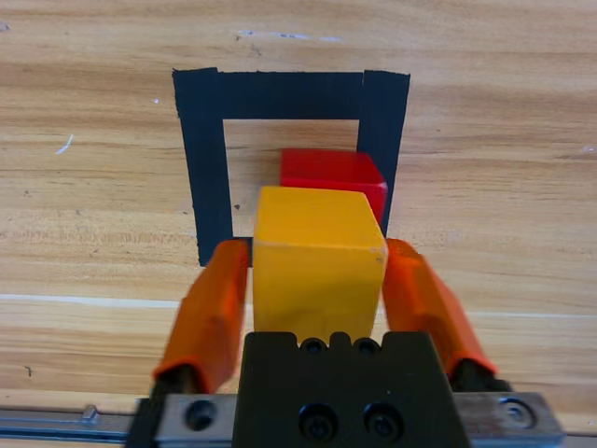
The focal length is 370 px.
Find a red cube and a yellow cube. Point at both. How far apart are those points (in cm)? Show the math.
Red cube: at (333, 175), depth ≈ 14.2 cm
Yellow cube: at (317, 259), depth ≈ 10.6 cm
Gap in the image plane ≈ 3.1 cm
Depth gap = 14.2 - 10.6 = 3.6 cm
Straight-line distance = √(gap in the image plane² + depth gap²) = √(3.1² + 3.6²) = 4.8 cm
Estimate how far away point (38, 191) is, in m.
0.189
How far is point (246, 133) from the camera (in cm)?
17.0
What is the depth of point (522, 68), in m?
0.151
